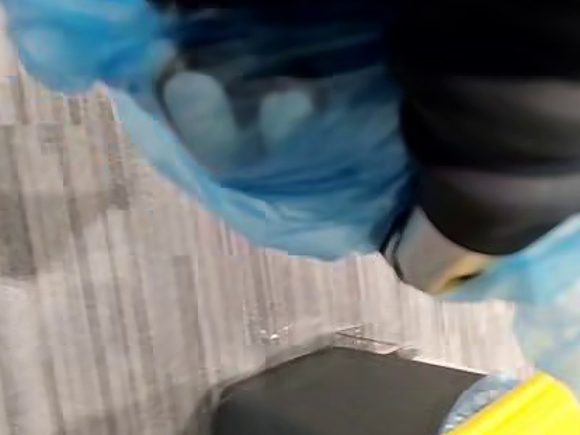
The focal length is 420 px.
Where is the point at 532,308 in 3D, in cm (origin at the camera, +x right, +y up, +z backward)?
(7.9, -2.9, -12.7)

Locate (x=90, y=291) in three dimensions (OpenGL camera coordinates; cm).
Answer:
(-25.7, -9.8, -59.0)

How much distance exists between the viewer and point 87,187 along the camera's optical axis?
599 mm

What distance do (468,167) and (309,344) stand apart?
0.723 metres

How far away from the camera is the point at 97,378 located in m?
0.583

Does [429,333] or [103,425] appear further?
[429,333]

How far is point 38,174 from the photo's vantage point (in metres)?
0.576

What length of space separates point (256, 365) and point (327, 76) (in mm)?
663

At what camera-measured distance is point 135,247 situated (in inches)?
24.31

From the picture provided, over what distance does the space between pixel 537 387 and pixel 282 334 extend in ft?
1.395

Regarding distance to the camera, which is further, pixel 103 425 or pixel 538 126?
pixel 103 425

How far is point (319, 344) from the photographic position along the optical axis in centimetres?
75.9

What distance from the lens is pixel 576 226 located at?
0.327ft

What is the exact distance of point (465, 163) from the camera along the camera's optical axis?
63 mm

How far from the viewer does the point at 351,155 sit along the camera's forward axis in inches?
3.92

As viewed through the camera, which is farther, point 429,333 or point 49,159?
point 429,333
